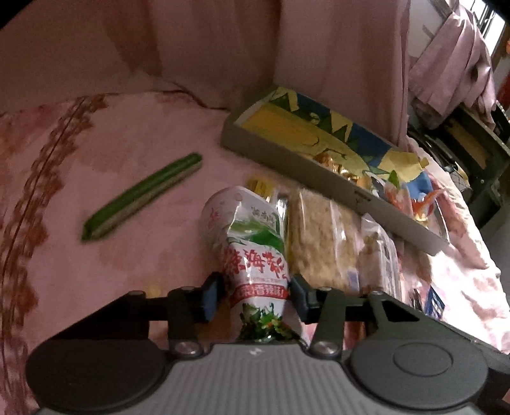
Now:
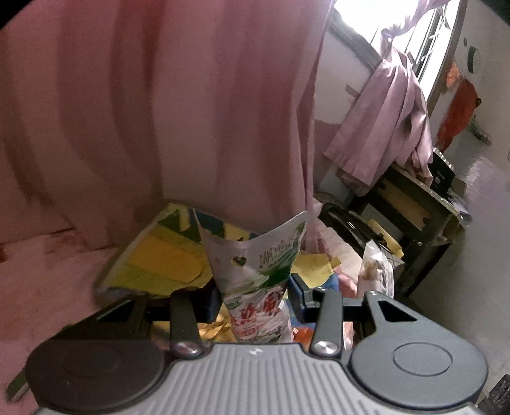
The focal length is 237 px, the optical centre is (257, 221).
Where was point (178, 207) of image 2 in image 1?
[287, 90]
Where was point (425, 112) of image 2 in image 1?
[489, 65]
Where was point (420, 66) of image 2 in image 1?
[484, 27]
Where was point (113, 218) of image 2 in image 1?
[225, 90]
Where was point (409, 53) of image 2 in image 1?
[474, 12]
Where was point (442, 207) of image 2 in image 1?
[502, 152]
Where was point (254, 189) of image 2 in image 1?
[358, 85]
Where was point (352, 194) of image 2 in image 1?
[423, 126]
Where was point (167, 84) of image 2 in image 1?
out of view
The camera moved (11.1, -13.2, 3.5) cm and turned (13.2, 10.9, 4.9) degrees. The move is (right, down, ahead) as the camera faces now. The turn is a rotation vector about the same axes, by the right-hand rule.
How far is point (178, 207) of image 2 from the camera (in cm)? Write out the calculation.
Same point in image 1: (287, 90)
Lens distortion: too large to triangulate
Depth by eye ≈ 44.7 cm
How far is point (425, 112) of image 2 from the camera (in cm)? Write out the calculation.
Same point in image 1: (489, 65)
Lens distortion: too large to triangulate
Depth by eye ≈ 58.8 cm
